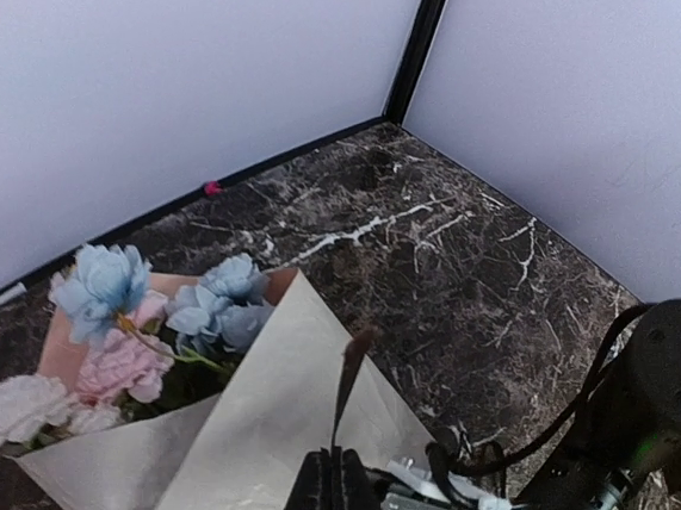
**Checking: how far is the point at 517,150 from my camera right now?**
Around 63.2 cm.

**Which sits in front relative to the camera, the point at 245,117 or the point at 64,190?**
The point at 64,190.

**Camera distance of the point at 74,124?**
Around 28.7 cm.

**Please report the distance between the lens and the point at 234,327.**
Around 28.6 cm.

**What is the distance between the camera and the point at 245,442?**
Around 21.0 cm.

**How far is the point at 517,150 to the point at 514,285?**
Around 28.2 cm.

